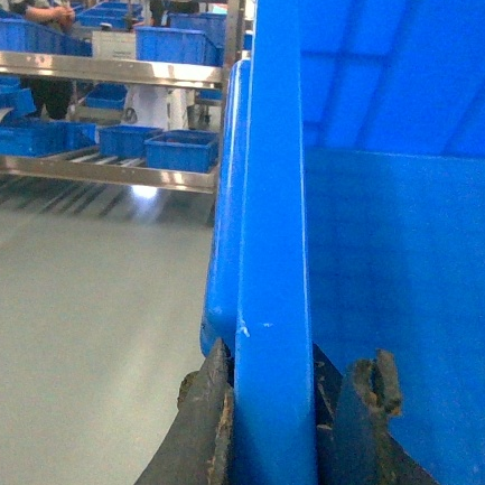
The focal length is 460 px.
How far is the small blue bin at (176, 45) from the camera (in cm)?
195.5
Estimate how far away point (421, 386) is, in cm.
24.2
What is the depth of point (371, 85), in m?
0.28
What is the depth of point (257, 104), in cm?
12.3
